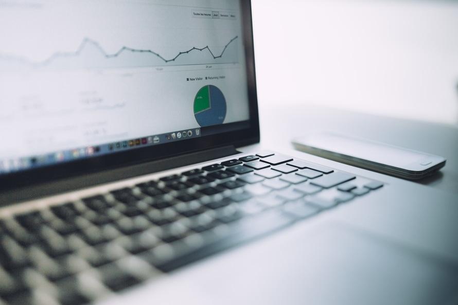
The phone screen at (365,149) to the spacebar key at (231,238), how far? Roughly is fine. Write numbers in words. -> Eighteen centimetres
